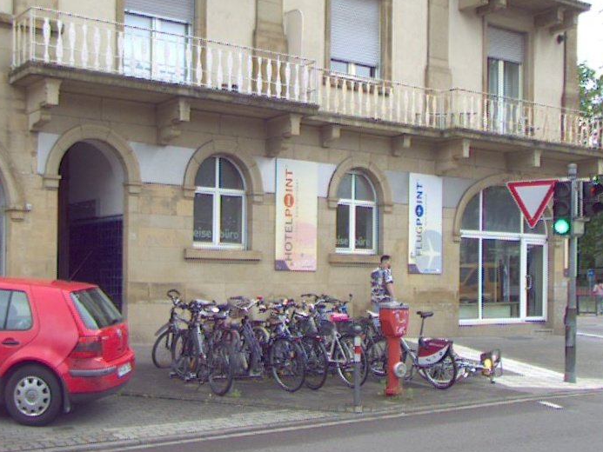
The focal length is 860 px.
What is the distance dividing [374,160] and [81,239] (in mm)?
6734

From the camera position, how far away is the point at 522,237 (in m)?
23.3

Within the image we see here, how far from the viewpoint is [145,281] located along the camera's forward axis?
15.7 m

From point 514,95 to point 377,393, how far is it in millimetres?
13907

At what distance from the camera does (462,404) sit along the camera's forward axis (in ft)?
35.2

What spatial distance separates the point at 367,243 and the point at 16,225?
27.6 feet

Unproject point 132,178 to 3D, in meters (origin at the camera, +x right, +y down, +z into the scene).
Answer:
(-3.11, -0.84, 15.52)

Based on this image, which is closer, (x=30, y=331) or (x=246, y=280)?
(x=30, y=331)

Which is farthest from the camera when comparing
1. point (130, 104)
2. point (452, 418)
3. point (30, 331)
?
point (130, 104)

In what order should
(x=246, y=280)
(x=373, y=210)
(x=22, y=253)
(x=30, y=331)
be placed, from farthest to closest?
(x=373, y=210)
(x=246, y=280)
(x=22, y=253)
(x=30, y=331)

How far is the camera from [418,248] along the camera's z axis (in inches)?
803

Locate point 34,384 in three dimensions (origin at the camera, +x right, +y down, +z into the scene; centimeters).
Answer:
(-272, 155, 838)

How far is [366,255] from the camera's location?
759 inches

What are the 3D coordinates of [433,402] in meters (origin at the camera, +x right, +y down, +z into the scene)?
(1.61, 2.12, 10.86)

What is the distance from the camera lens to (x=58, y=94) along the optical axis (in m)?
14.7

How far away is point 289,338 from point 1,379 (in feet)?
13.5

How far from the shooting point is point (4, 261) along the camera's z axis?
14.0 meters

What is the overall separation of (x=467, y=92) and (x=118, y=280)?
9.40 metres

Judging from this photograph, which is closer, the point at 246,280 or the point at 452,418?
the point at 452,418

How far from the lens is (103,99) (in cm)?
1527

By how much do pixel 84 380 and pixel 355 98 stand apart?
11.5m

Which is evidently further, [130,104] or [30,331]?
[130,104]

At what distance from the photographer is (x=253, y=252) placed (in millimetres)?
17249
